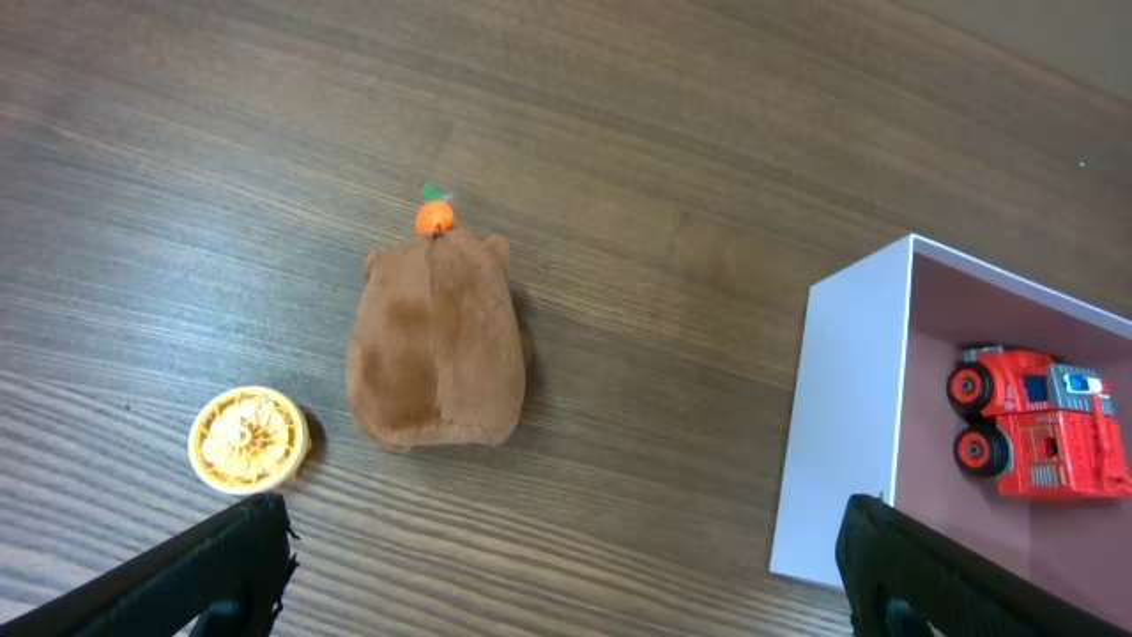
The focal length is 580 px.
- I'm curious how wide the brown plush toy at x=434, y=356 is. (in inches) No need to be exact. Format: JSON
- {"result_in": 3}
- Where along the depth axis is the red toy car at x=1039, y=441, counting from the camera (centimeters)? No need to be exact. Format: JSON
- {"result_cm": 34}
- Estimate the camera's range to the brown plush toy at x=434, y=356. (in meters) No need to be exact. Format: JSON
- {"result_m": 0.25}
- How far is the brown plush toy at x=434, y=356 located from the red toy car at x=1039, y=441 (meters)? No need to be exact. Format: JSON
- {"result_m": 0.36}
